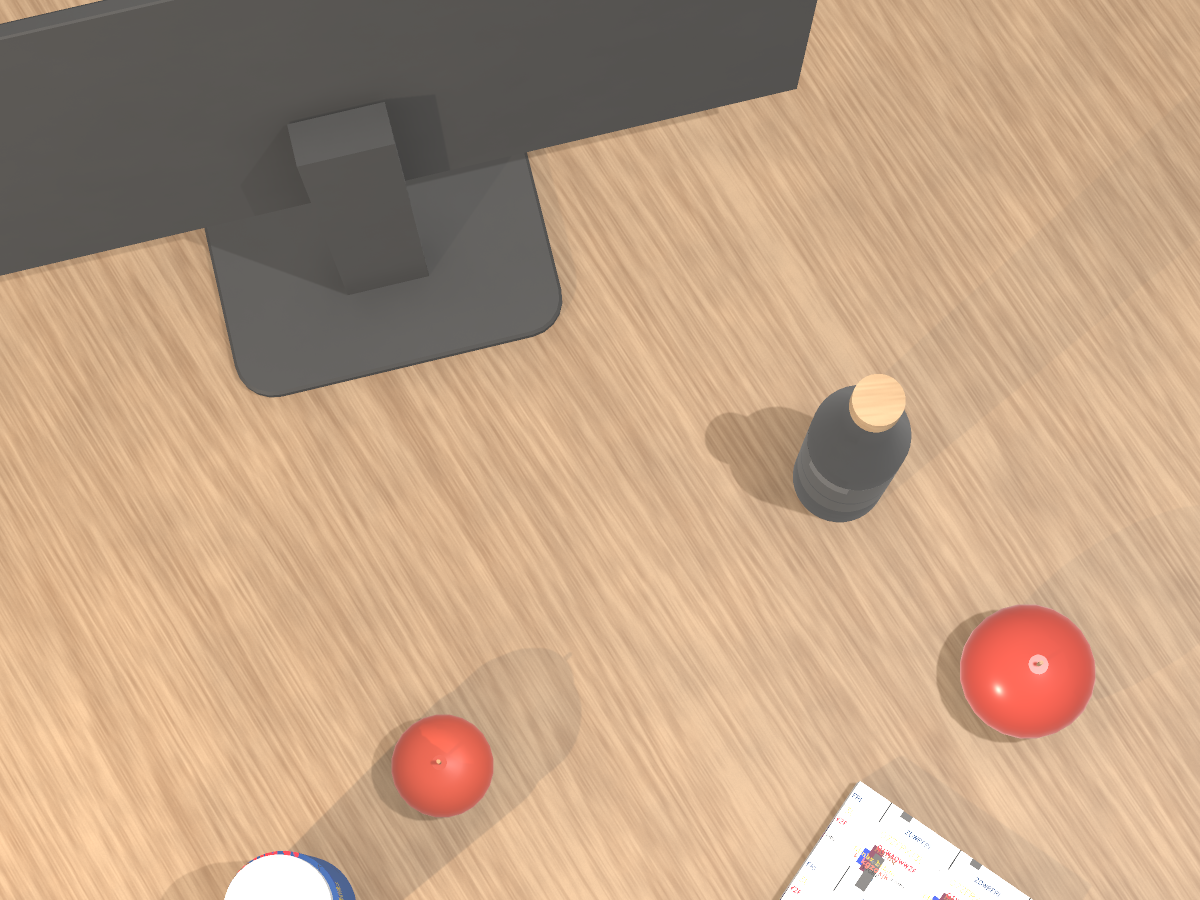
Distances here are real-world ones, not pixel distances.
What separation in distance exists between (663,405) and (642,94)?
0.240 meters

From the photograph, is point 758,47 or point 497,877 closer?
point 758,47

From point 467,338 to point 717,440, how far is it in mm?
177

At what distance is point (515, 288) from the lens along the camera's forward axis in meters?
1.579

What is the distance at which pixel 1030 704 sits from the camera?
1.464 m

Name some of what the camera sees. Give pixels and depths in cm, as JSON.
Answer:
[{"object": "monitor", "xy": [334, 102], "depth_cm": 130.7}]

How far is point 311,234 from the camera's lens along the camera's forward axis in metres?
1.586

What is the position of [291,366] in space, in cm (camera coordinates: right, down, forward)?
(-20.2, -5.5, 156.9)

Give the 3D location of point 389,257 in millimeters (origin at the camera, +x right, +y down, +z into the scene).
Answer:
(-133, -122, 1519)

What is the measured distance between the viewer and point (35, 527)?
155.8 centimetres

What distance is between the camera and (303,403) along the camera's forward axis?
1.574 m

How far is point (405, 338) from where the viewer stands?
1572 mm

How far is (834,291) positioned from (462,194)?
0.837 ft

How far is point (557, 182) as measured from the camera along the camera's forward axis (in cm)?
160.4

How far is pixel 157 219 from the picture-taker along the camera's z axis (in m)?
1.423

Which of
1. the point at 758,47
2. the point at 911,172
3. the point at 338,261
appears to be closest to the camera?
the point at 758,47

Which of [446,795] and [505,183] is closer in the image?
[446,795]

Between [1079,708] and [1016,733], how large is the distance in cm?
4.2
